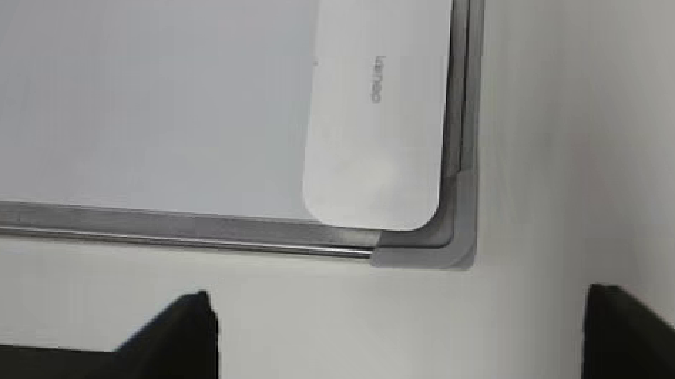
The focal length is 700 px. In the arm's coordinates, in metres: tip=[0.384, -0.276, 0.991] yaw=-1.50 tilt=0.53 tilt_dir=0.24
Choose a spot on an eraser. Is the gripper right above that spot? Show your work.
Eraser: pixel (380, 90)
Spot straight below the gripper: (431, 287)
Offset right in the image ≈ -0.021 m
Offset up in the image ≈ 0.088 m
Image right, in the arm's axes = (cos(yaw), sin(yaw)) = (cos(-1.50), sin(-1.50)) = (0.071, -0.997)
Image up, in the arm's axes = (-sin(yaw), cos(yaw)) = (0.997, 0.071)
Move = offset right × image right + offset up × image up = -0.021 × (0.071, -0.997) + 0.088 × (0.997, 0.071) = (0.086, 0.027) m
New position = tip + move = (0.384, -0.276) + (0.086, 0.027) = (0.470, -0.249) m
Length of the move = √(0.086² + 0.027²) = 0.090 m
Lined up (within 0.02 m)? 0.090 ≥ 0.02, so no
